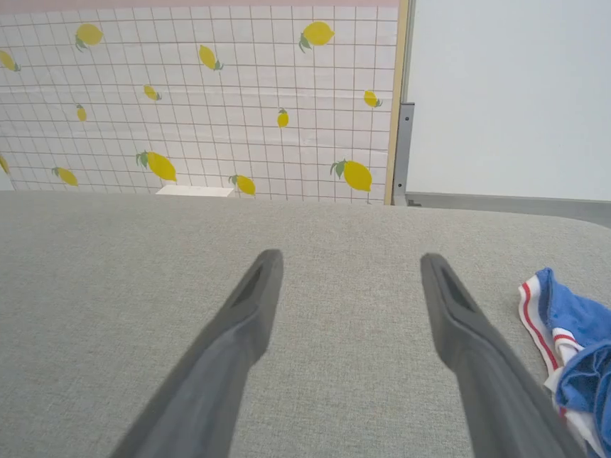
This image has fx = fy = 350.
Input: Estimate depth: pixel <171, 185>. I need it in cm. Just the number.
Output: 104.2
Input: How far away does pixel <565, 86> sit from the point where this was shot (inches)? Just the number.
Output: 33.0
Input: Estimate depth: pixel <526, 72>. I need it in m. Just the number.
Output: 0.841
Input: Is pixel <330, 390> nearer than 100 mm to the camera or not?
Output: no
